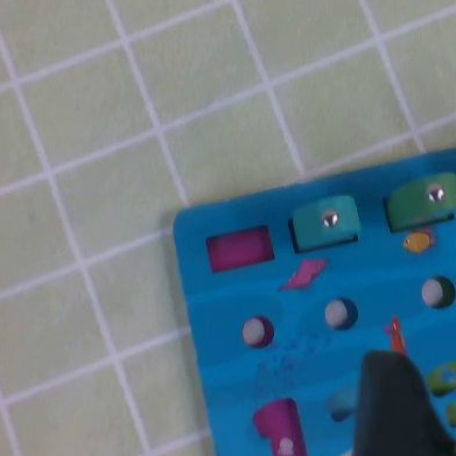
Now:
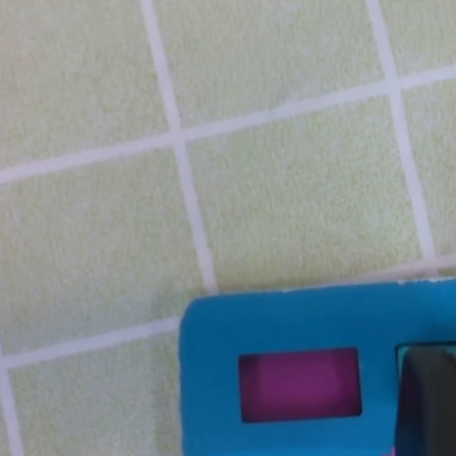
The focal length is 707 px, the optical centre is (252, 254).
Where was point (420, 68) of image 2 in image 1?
[282, 73]
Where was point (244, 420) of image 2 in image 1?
[213, 271]
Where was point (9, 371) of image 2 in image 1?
[87, 266]
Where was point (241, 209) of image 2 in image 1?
[197, 163]
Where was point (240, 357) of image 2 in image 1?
[206, 239]
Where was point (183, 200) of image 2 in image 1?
[166, 163]
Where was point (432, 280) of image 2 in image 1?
[301, 182]
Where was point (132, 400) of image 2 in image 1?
[154, 272]
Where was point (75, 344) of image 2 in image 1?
[120, 247]
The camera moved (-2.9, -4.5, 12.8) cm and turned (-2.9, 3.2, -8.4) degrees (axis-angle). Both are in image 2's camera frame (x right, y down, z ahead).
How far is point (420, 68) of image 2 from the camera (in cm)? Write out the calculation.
Match in image 1: (282, 73)
Lens distortion: small
With the camera's turn undone = (282, 73) rotated by (2.9, -3.2, 8.4) degrees = (272, 38)
Shift in x = 272 − 420 = -148 px
Pixels from centre = 272 − 252 = 20 px
Depth = (focal length × move right − pixels from centre × move ahead) / shift = (707 × (-2.9) − 20 × 12.8) / (-148) = (-2050.3 − 256) / (-148) = -2306.3 / (-148) = 15.6 cm
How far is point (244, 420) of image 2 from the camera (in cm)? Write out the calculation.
Match in image 1: (213, 271)
Lens distortion: small
With the camera's turn undone = (213, 271) rotated by (2.9, -3.2, 8.4) degrees = (174, 227)
Shift in y = 227 − 420 = -193 px
Pixels from centre = 227 − 254 = -27 px
Depth = (focal length × move down − pixels from centre × move ahead) / shift = (707 × (-4.5) − (-27) × 12.8) / (-193) = (-3181.5 − (-345.6)) / (-193) = -2835.9 / (-193) = 14.7 cm
